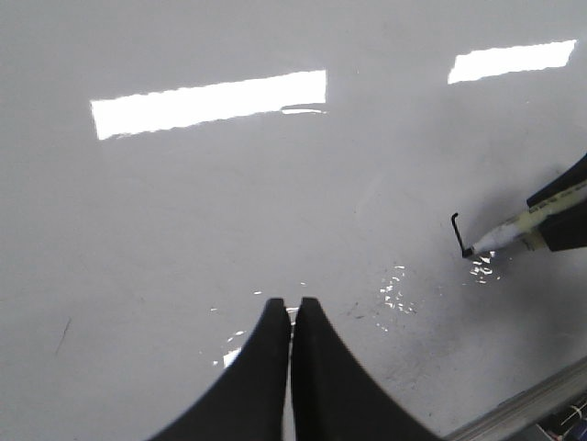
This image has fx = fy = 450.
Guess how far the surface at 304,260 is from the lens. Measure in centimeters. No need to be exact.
Maybe 26 centimeters.
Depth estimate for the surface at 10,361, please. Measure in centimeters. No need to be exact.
Looks like 20 centimeters.
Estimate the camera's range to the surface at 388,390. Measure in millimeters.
261 millimeters from the camera.
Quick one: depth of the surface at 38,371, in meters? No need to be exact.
Roughly 0.20 meters from the viewpoint.
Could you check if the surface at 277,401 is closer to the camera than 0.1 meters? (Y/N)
Y
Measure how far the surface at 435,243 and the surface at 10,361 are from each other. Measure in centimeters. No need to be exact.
I'd say 24 centimeters.
